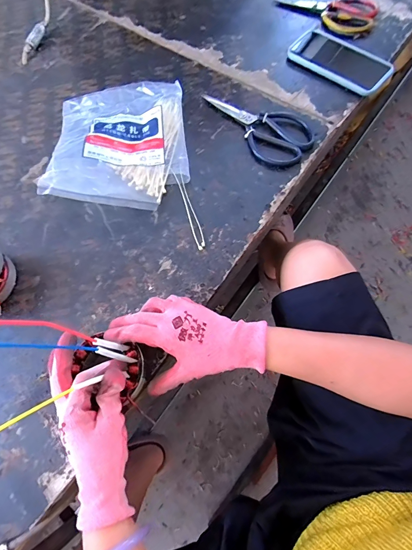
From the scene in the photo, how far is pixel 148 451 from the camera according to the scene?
67.8cm

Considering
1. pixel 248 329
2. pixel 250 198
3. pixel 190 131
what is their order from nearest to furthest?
1. pixel 248 329
2. pixel 250 198
3. pixel 190 131

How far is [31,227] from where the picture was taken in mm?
476

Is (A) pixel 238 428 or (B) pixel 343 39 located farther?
(A) pixel 238 428

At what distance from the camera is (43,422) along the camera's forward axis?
0.375 m

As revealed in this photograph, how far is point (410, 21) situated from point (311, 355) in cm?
64.8

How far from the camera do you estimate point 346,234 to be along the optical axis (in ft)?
3.390

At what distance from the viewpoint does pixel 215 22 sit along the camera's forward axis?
611 millimetres

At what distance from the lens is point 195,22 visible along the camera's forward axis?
616 mm

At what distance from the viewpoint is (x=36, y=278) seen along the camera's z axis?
1.468ft

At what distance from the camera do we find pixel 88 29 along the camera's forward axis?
0.627 m

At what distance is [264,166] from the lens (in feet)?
1.591

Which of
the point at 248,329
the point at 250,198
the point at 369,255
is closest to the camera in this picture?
the point at 248,329

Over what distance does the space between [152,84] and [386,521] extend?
26.90 inches

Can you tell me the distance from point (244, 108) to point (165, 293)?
1.106ft

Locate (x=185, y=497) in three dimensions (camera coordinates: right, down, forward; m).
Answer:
(-0.052, 0.579, 0.829)

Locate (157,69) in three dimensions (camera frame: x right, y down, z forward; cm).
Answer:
(-8.7, -36.9, 57.6)

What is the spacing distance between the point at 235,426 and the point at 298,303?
0.595 m

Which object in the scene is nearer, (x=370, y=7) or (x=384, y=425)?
(x=384, y=425)

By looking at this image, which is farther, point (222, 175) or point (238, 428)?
point (238, 428)

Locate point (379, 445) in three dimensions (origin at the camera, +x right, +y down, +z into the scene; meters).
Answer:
(0.197, 0.193, 0.359)

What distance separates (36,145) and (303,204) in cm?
70.7

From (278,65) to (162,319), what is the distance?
1.645ft
